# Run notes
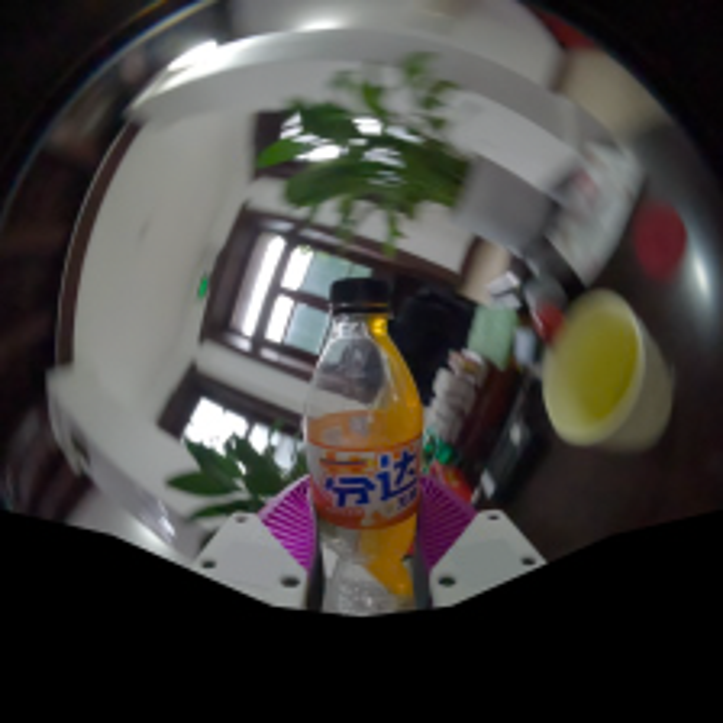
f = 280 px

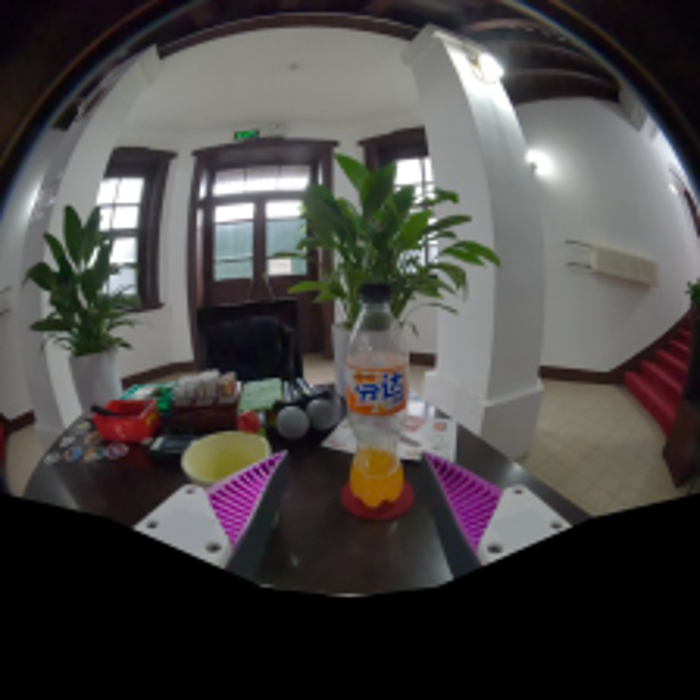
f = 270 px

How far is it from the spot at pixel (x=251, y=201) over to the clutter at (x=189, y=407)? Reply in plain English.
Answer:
Measured in 3D, the distance from the spot at pixel (x=251, y=201) to the clutter at (x=189, y=407) is 11.0 feet.
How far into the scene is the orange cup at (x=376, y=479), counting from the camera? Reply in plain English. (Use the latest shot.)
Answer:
Relative to the camera, the orange cup at (x=376, y=479) sits at a depth of 0.8 feet.
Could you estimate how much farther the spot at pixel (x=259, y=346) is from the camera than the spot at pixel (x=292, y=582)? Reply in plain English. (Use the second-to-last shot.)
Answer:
The additional distance from the camera to the spot at pixel (x=259, y=346), beyond the spot at pixel (x=292, y=582), is 11.0 feet.
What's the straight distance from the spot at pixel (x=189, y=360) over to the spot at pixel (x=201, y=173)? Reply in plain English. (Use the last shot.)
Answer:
The distance from the spot at pixel (x=189, y=360) to the spot at pixel (x=201, y=173) is 7.8 feet.
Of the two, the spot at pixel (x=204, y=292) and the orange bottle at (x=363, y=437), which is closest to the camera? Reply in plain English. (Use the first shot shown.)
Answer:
Of the spot at pixel (x=204, y=292) and the orange bottle at (x=363, y=437), the camera is closer to the orange bottle at (x=363, y=437).
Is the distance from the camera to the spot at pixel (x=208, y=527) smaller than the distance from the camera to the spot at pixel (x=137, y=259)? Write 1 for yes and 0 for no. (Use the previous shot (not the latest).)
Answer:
1
